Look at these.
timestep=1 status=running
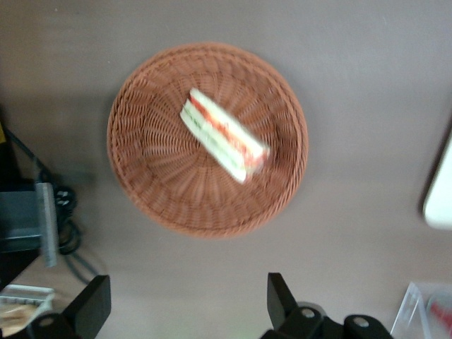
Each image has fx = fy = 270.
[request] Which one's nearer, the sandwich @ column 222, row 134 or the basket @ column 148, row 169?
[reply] the sandwich
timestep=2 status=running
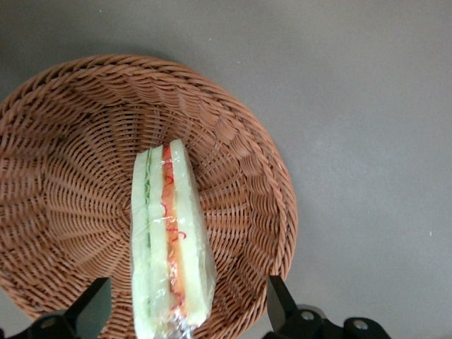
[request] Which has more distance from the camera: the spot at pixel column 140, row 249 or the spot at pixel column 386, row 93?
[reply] the spot at pixel column 386, row 93
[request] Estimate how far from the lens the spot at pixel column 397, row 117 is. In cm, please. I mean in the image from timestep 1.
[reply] 42.4 centimetres
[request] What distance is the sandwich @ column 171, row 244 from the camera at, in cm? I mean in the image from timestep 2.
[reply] 19.4 centimetres
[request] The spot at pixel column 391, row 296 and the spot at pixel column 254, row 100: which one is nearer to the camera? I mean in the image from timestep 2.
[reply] the spot at pixel column 254, row 100
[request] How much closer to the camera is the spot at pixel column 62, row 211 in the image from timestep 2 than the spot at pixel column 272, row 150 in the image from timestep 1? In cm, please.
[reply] 15.5 centimetres
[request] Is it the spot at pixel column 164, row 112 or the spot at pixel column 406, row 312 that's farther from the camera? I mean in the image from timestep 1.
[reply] the spot at pixel column 406, row 312
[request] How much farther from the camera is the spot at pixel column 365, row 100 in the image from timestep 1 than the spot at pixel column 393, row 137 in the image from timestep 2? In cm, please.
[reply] 14.8 centimetres
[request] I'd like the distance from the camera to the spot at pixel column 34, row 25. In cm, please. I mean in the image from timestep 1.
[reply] 39.4 centimetres
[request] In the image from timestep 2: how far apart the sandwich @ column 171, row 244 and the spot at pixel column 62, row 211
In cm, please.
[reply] 15.5 centimetres
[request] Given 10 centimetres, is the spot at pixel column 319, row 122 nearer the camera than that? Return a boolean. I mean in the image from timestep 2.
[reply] false
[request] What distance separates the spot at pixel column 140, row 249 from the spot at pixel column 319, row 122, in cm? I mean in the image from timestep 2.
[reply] 19.8 centimetres
